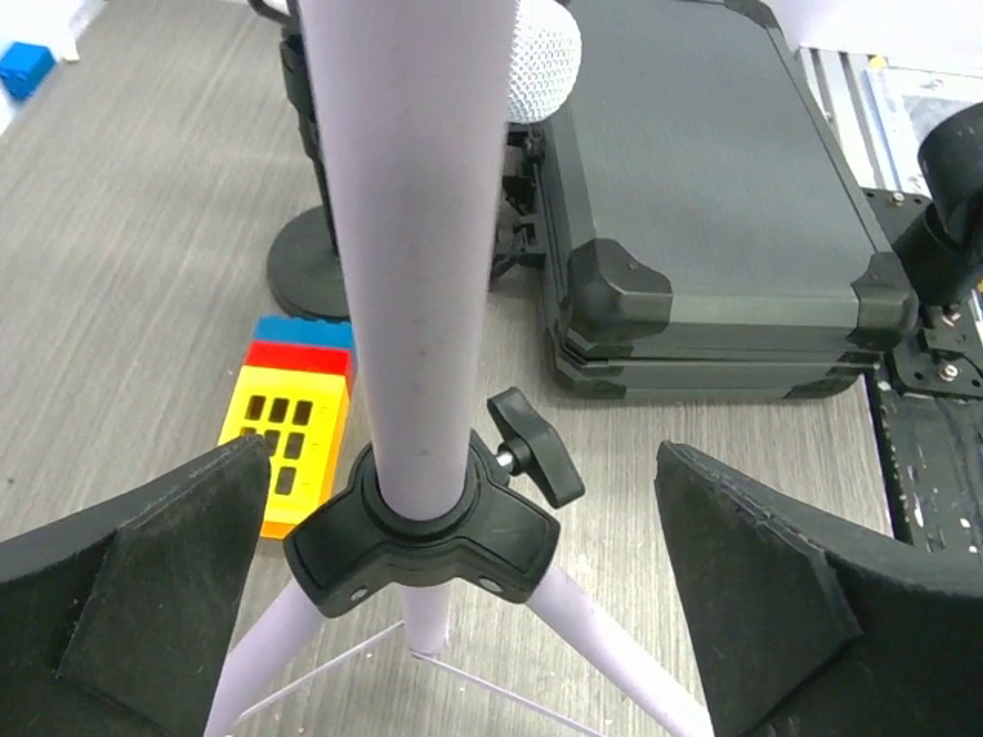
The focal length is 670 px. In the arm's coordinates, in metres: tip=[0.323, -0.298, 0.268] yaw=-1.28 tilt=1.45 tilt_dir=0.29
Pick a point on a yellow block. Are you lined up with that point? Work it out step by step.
Yellow block: pixel (287, 407)
Where the gripper would land if it went straight down: (457, 458)
Error right in the picture ≈ -0.104 m
Error up in the picture ≈ 0.133 m
Picture right, in the arm's axes = (cos(yaw), sin(yaw)) = (cos(-1.28), sin(-1.28)) = (0.287, -0.958)
Picture up, in the arm's axes = (-sin(yaw), cos(yaw)) = (0.958, 0.287)
Move = error right * picture right + error up * picture up = -0.104 * (0.287, -0.958) + 0.133 * (0.958, 0.287) = (0.098, 0.138) m
Target = tip + move = (0.323, -0.298) + (0.098, 0.138) = (0.421, -0.160) m
Length of the move = sqrt(0.098^2 + 0.138^2) = 0.169 m
Lined up (within 0.02 m)? 0.169 >= 0.02, so no
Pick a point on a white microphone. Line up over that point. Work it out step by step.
White microphone: pixel (546, 39)
Where the gripper would land if it went straight down: (457, 458)
Error right in the picture ≈ 0.028 m
Error up in the picture ≈ 0.146 m
Picture right, in the arm's axes = (cos(yaw), sin(yaw)) = (cos(-1.28), sin(-1.28)) = (0.287, -0.958)
Picture up, in the arm's axes = (-sin(yaw), cos(yaw)) = (0.958, 0.287)
Move = error right * picture right + error up * picture up = 0.028 * (0.287, -0.958) + 0.146 * (0.958, 0.287) = (0.148, 0.015) m
Target = tip + move = (0.323, -0.298) + (0.148, 0.015) = (0.471, -0.283) m
Length of the move = sqrt(0.148^2 + 0.015^2) = 0.149 m
Lined up before moving (within 0.02 m)? 0.149 >= 0.02, so no
